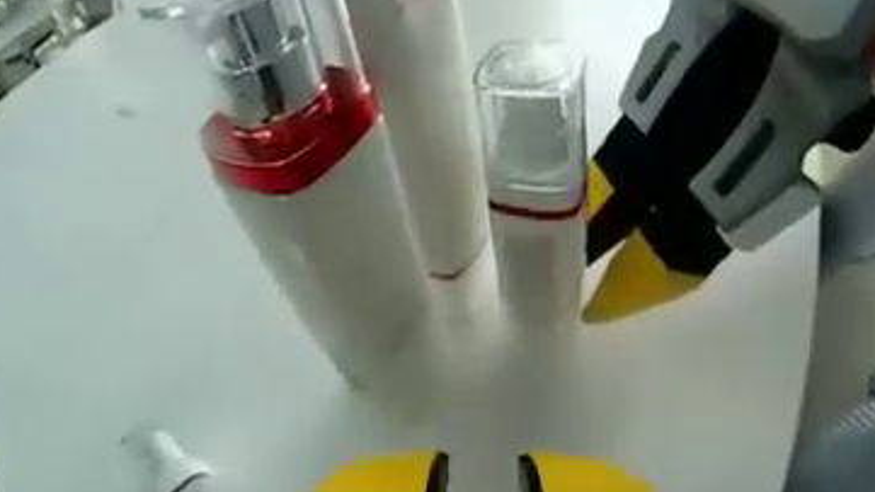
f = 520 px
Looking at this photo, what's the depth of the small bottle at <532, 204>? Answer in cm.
14.4 cm
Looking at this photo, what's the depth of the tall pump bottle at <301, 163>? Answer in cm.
10.8 cm
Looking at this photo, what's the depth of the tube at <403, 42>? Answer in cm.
13.0 cm
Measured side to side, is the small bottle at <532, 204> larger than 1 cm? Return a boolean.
True
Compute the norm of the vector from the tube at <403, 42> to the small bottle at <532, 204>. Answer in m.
0.057 m
